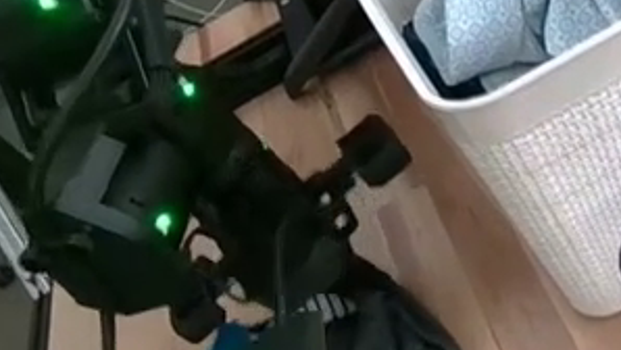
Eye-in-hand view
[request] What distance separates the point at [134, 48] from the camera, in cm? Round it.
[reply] 33cm
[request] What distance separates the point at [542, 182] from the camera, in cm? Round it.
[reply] 27cm
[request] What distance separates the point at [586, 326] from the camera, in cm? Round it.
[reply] 38cm
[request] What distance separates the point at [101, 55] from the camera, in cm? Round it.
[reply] 32cm
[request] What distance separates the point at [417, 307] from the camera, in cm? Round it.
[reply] 45cm
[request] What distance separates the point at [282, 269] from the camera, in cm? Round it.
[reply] 37cm
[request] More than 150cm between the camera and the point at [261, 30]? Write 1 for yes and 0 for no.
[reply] 0
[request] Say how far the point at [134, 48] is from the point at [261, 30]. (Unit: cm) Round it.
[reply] 45cm
